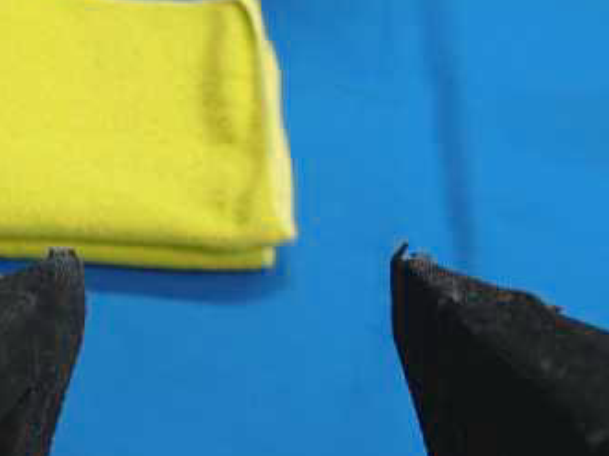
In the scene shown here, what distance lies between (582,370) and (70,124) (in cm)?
38.1

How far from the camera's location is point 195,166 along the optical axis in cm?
45.1

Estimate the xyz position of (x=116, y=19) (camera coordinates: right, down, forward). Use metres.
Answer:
(-0.082, -0.091, 0.507)

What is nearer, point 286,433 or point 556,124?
point 286,433

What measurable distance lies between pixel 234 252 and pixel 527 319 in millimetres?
316

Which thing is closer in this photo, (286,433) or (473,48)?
(286,433)

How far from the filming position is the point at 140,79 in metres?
0.48

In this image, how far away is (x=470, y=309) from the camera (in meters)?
0.13

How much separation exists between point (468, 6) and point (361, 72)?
0.08m

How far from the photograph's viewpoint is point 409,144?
0.50m

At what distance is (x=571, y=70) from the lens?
1.816 ft

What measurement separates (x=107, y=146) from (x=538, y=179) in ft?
0.59

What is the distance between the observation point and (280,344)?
420 mm

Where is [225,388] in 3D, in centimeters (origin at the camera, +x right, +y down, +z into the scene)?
(-2.7, 5.6, 40.4)

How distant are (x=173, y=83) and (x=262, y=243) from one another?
92mm

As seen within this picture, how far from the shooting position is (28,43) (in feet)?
1.59

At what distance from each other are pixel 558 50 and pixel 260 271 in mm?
207

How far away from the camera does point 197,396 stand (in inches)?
15.77

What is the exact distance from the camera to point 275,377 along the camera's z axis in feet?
1.35

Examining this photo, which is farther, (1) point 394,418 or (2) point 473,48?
(2) point 473,48

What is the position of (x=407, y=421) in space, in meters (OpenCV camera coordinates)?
(0.035, 0.067, 0.407)
